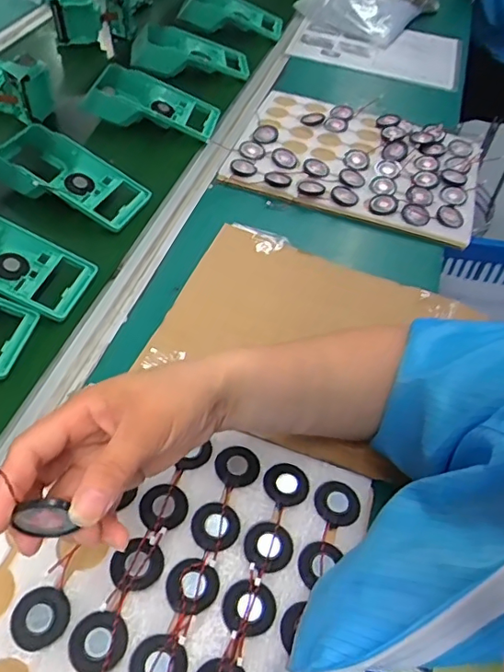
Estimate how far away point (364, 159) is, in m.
0.72
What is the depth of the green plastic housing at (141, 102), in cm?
75.7
